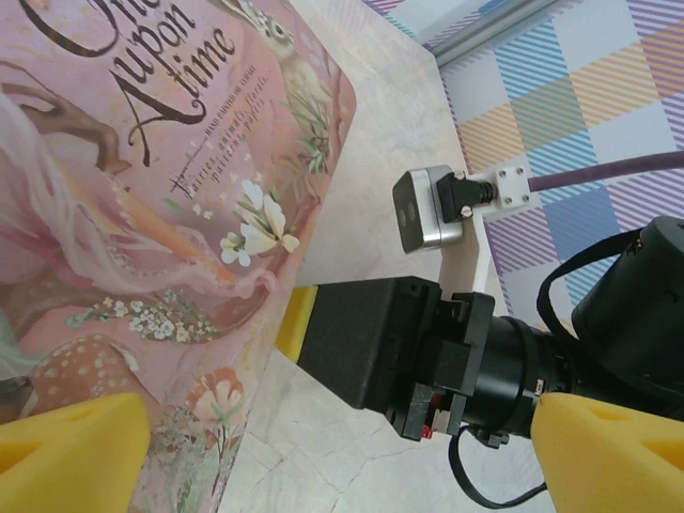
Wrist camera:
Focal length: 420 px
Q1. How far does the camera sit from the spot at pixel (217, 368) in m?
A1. 0.128 m

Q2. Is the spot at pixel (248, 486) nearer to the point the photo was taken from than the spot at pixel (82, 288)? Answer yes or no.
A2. no

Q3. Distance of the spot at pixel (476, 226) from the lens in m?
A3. 0.203 m

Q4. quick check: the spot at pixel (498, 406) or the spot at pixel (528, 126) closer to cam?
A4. the spot at pixel (498, 406)

